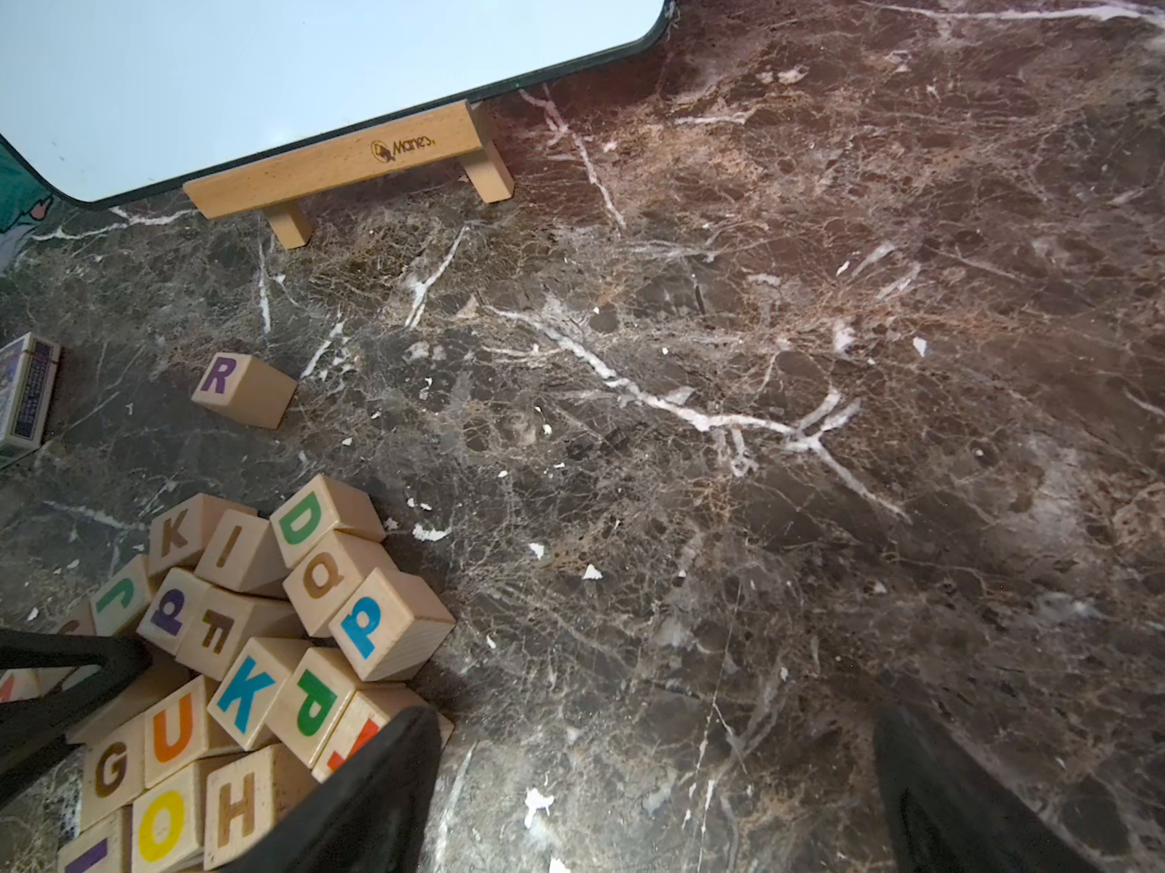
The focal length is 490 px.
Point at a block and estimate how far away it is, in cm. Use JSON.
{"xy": [390, 626], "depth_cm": 18.9}
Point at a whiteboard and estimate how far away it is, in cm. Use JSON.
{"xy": [133, 95], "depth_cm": 27.4}
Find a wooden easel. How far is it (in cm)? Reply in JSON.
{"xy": [448, 132], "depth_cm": 25.4}
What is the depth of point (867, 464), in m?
0.20
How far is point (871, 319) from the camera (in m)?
0.22
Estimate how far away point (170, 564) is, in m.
0.23
